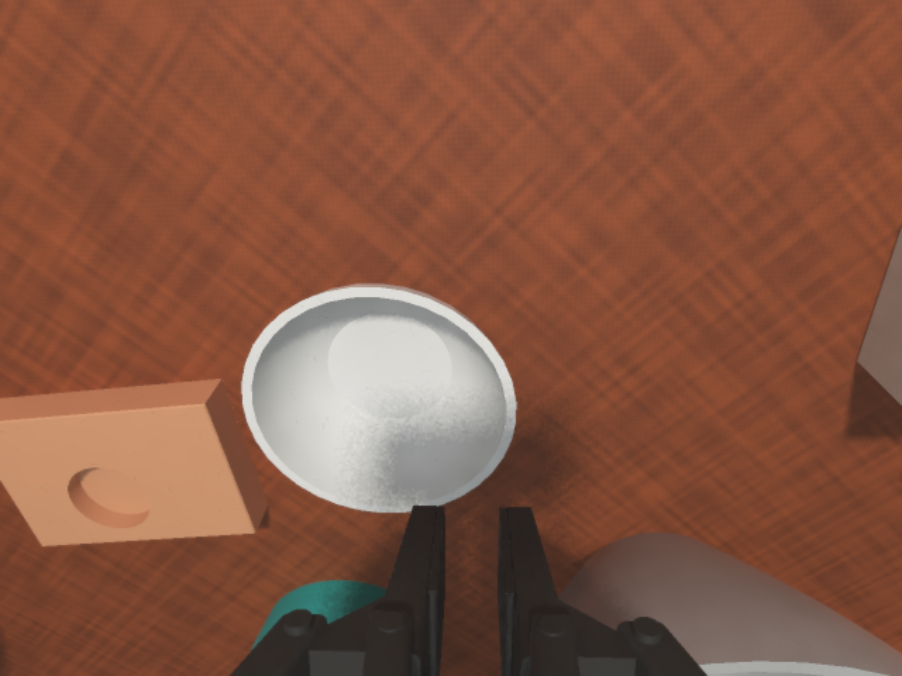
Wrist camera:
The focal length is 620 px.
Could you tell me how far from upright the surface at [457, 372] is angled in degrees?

60 degrees

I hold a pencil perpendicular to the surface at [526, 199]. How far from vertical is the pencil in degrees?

0 degrees

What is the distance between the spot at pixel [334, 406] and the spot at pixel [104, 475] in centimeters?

9.5 centimeters

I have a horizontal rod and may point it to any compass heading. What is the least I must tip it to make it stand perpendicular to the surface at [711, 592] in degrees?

29 degrees

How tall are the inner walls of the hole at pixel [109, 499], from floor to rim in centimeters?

0.7 centimeters

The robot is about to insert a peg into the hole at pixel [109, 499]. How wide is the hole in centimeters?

3.0 centimeters

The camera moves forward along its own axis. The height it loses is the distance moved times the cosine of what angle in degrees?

29 degrees

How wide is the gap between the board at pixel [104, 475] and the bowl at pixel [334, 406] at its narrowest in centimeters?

2.3 centimeters

